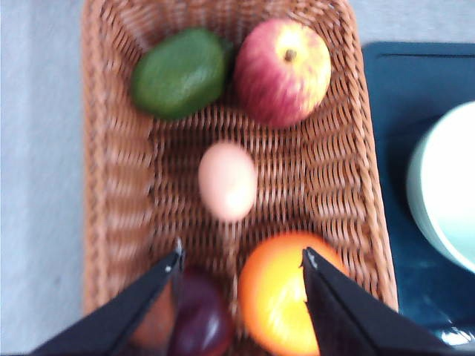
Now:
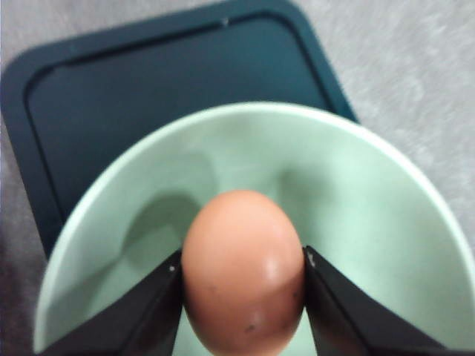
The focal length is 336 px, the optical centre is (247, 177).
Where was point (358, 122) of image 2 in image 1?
out of view
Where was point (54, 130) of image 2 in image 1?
[379, 89]
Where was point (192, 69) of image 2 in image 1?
[445, 77]
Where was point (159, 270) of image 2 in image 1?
on the gripper
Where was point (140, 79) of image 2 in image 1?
[420, 75]
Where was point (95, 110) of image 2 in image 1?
[397, 85]
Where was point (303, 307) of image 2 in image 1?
on the gripper
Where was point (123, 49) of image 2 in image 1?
[416, 57]
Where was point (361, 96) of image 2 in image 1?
out of view
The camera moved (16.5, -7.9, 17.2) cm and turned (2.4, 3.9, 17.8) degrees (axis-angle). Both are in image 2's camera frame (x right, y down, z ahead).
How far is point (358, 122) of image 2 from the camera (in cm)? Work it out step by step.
Same point in image 1: out of view, so can't triangulate
Depth ≈ 18.4 cm
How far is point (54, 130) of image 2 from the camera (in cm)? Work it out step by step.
Same point in image 1: (379, 89)
Lens distortion: small
Corrected for the turn = (379, 89) rotated by (-2.4, -3.9, -17.8) degrees = (323, 74)
Shift in x = 323 − 54 = 269 px
Pixels from centre = 323 − 247 = 76 px
Depth = (focal length × move right − pixels from centre × move ahead) ÷ shift = (336 × 16.5 − 76 × 17.2) ÷ 269 = (5544 − 1307.2) ÷ 269 = 4236.8 ÷ 269 = 15.8 cm
